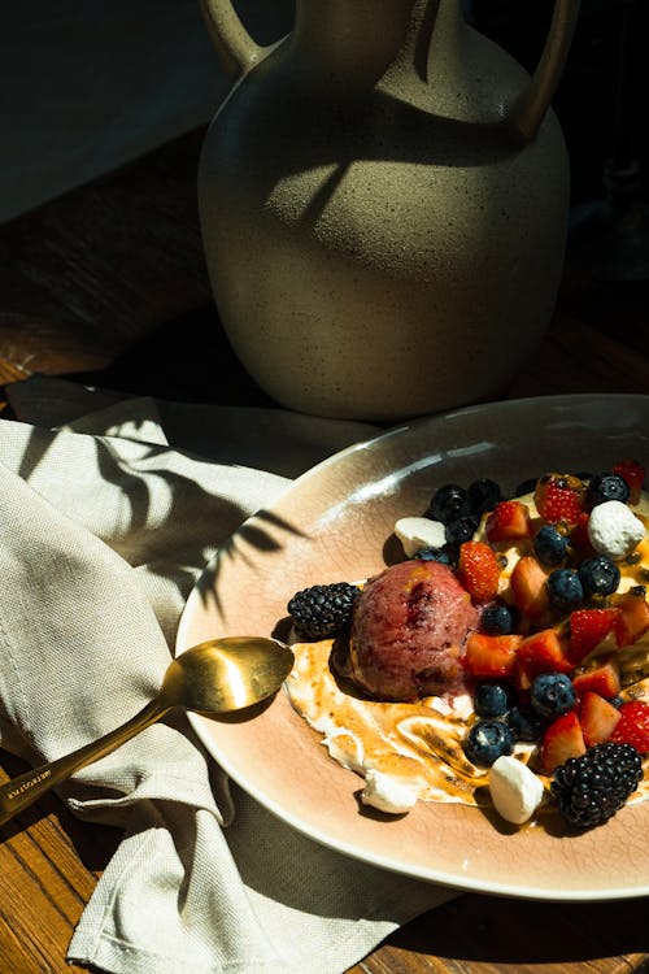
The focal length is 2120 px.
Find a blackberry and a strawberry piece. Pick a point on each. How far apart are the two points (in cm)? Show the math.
Blackberry: pixel (596, 783), depth ≈ 56.1 cm
Strawberry piece: pixel (562, 742), depth ≈ 59.0 cm
Difference in the image plane ≈ 0.9 cm
Depth difference = 59.0 - 56.1 = 2.9 cm
Total distance = √(difference in the image plane² + depth difference²) = √(0.9² + 2.9²) = 3.0 cm
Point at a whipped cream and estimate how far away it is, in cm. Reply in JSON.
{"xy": [514, 790], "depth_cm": 56.9}
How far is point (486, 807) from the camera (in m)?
0.58
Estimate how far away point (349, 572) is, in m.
0.67
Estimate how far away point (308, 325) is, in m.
0.69
